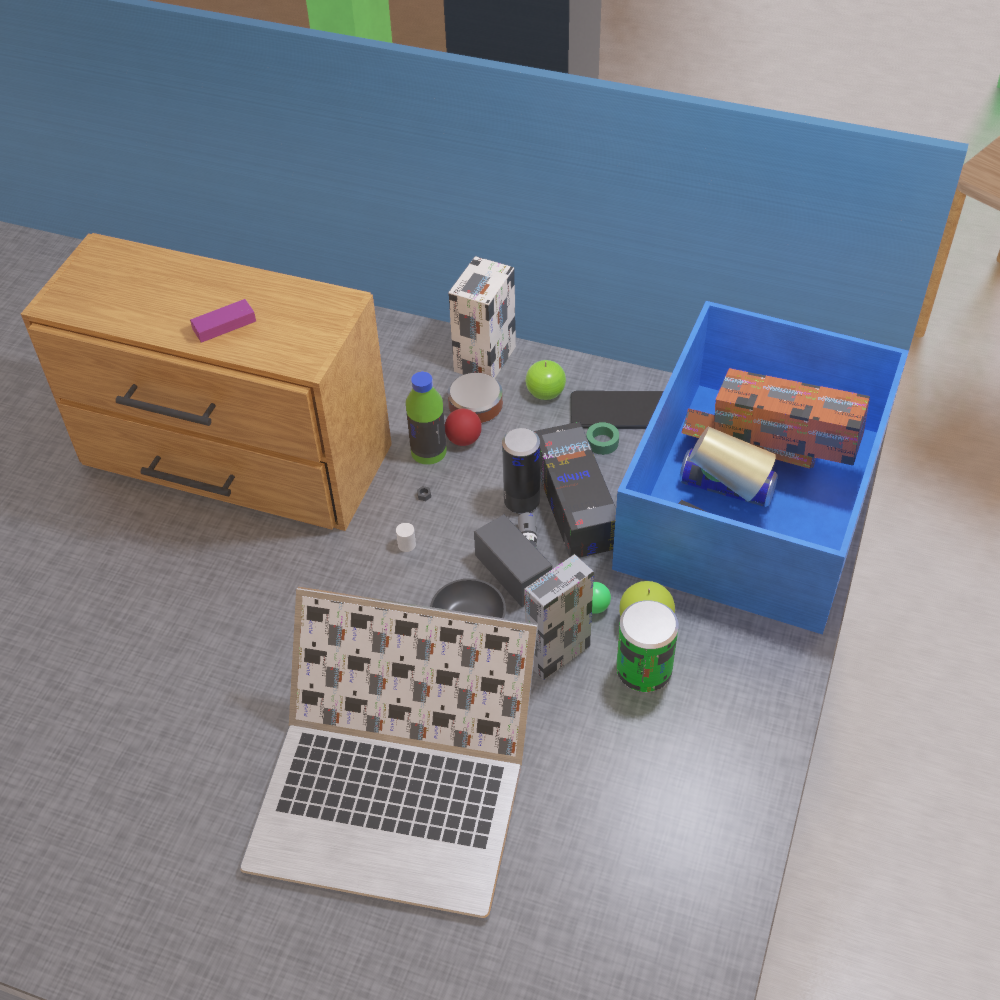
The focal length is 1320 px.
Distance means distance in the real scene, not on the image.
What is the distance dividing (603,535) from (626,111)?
710 mm

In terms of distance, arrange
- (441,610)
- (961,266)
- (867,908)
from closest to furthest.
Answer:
(441,610)
(867,908)
(961,266)

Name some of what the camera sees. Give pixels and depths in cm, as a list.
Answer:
- ball [463,427]: 197.6 cm
- box [483,317]: 200.1 cm

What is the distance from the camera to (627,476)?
1746mm

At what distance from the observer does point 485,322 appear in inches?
79.03

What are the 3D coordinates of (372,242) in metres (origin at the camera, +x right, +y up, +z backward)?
(-0.241, 0.486, -2.493)

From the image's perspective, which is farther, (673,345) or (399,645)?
(673,345)

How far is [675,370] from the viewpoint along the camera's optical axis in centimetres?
187.2

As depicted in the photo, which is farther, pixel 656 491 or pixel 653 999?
pixel 656 491

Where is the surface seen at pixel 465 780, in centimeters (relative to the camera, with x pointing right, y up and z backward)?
(-4.3, -34.8, -163.8)

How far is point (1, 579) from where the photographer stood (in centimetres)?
187.4

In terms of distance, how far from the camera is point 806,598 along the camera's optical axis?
5.704 feet

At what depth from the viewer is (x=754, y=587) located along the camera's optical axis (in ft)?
5.788

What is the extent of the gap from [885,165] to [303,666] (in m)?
1.151

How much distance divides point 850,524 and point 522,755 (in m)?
0.509

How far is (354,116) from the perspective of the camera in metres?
2.285

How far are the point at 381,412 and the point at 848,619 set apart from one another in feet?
3.986

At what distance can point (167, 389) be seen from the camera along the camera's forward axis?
1784 mm
